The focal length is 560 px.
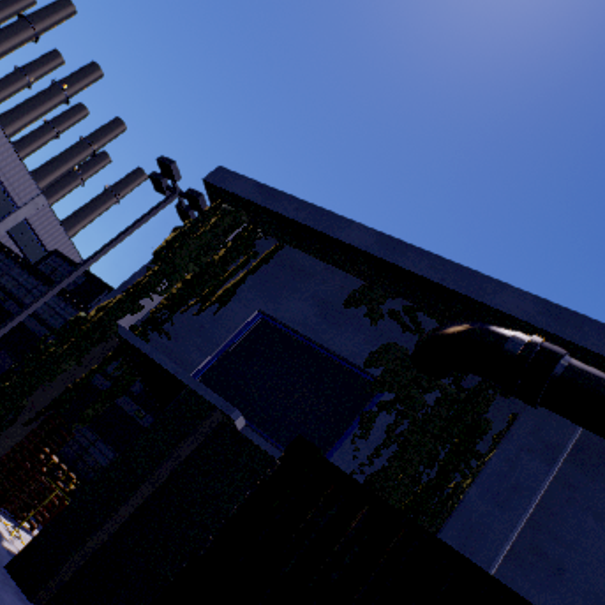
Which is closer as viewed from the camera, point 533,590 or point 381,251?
point 533,590

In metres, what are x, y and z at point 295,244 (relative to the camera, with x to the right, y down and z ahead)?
(-0.23, -1.55, 15.43)

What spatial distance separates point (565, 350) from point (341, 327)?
479 cm

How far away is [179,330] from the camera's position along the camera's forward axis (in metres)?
14.2

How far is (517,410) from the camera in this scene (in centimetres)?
1150

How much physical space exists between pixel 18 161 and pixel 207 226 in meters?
36.9

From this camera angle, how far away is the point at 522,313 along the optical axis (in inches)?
459

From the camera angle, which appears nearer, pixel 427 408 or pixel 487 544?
pixel 487 544

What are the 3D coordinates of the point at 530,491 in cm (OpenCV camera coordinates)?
(394, 331, 991)

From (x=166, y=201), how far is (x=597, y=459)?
13.3 meters

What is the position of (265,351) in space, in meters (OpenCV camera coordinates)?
(-0.92, 1.22, 13.54)

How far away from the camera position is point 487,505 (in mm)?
9843

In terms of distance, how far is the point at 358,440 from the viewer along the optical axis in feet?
37.8

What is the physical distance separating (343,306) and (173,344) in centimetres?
432

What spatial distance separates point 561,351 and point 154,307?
9.77 metres

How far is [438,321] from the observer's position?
43.3 feet

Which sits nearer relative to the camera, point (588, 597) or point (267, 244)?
point (588, 597)

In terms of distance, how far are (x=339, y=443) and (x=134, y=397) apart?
1502 centimetres

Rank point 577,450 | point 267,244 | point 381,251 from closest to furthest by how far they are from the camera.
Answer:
point 577,450, point 381,251, point 267,244

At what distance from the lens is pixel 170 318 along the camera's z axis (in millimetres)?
14324

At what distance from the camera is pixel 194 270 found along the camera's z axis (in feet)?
48.6

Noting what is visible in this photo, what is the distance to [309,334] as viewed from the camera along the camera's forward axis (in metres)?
13.5

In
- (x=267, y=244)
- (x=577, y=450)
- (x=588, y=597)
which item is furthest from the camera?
(x=267, y=244)
